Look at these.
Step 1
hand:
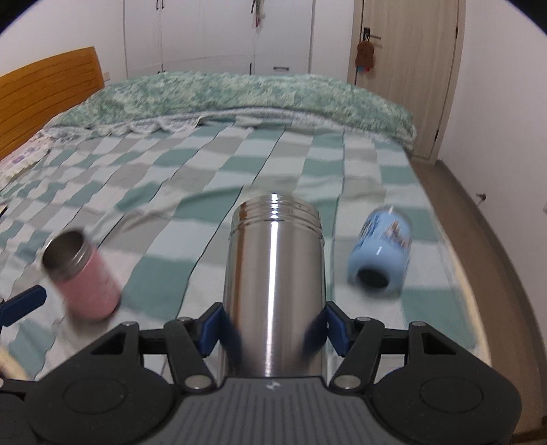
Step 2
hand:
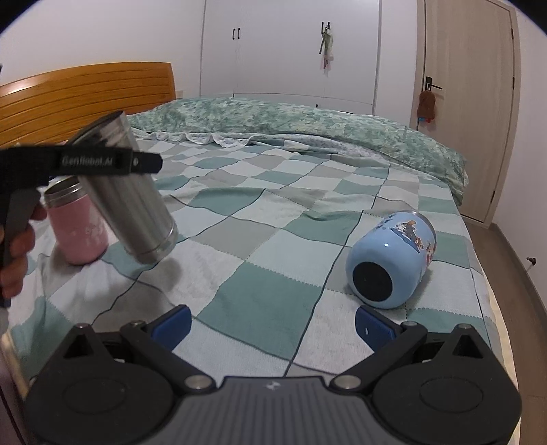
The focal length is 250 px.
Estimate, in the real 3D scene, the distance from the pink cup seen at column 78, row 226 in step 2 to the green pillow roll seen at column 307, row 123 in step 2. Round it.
34 inches
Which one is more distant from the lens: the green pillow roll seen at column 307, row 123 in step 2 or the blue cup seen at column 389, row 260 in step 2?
the green pillow roll
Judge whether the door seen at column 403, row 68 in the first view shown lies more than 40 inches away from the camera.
yes
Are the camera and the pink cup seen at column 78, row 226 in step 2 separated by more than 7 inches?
yes
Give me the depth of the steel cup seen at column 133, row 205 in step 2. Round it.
7 inches
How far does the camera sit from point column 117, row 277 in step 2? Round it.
11 inches
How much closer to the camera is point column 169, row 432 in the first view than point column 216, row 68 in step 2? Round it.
79 inches
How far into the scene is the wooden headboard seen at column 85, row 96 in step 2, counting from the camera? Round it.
45 inches
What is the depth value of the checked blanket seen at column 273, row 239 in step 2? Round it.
14 inches
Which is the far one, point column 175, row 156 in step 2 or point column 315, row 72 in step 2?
point column 315, row 72 in step 2
